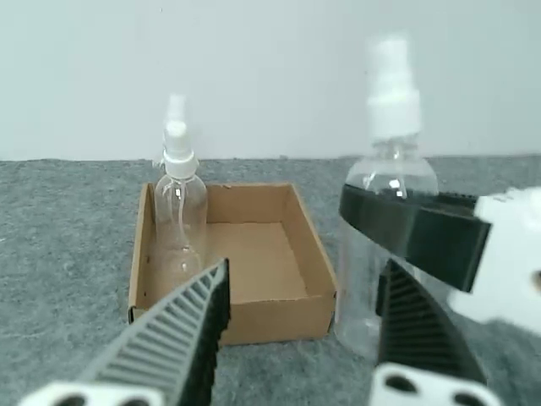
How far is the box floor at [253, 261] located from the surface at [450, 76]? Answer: Somewhere around 0.444 m.
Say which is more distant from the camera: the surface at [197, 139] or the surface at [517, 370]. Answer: the surface at [197, 139]
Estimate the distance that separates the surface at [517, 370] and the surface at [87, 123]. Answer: My estimate is 0.572 m.
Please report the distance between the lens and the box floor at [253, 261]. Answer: Close to 0.431 m.
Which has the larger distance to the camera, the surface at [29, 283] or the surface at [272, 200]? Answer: The surface at [272, 200], by depth.
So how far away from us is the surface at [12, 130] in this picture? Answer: The surface at [12, 130] sits about 0.504 m away.
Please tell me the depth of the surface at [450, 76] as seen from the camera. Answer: About 0.607 m from the camera.
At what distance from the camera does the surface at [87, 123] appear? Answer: It's 0.524 m away.
